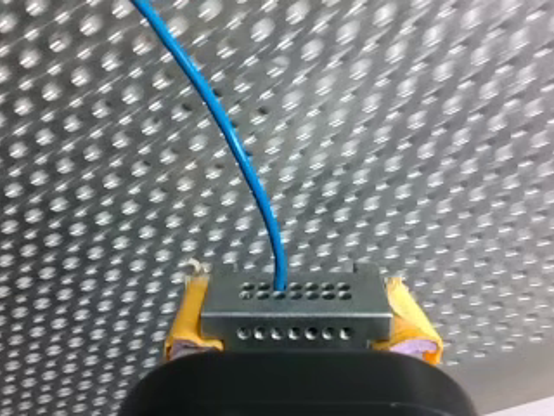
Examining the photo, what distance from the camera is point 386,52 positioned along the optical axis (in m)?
0.278

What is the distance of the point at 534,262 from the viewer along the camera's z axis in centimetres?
33.9

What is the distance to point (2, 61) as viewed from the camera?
0.956ft

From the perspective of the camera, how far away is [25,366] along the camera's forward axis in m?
0.405

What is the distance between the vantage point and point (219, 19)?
274mm

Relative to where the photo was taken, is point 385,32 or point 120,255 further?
point 120,255

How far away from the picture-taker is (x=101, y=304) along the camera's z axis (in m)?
0.374

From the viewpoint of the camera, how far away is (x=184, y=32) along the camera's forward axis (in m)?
0.278

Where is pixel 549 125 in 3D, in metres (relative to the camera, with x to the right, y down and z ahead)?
(0.153, -0.046, 0.293)

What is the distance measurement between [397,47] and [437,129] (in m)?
0.054

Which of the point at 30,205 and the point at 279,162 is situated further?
the point at 30,205

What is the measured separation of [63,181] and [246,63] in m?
0.137

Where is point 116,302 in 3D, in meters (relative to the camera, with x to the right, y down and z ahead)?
(-0.114, 0.067, 0.371)

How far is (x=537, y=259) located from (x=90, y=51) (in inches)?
11.77

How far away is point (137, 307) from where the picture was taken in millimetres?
373

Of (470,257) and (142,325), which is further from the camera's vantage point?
(142,325)

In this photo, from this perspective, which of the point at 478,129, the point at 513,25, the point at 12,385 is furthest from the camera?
the point at 12,385

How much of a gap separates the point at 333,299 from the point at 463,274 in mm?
261

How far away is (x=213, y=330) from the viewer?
0.355 feet

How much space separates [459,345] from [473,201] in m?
0.122

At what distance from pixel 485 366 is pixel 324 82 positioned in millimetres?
249

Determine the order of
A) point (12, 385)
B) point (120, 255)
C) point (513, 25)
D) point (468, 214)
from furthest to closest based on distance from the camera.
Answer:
point (12, 385) > point (120, 255) > point (468, 214) > point (513, 25)

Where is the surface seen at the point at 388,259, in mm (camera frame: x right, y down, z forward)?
(74, 34, 343)
